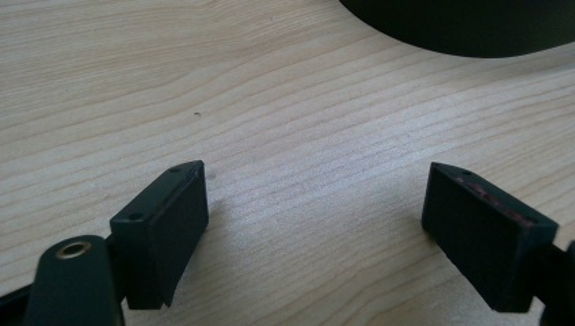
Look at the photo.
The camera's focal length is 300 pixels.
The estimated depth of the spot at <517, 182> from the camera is 11.6 cm.
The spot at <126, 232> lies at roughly 6.1 cm from the camera.
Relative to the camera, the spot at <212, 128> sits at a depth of 12.6 cm.
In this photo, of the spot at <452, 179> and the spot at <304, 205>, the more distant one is the spot at <304, 205>.
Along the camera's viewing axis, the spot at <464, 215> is 7.3 cm out.
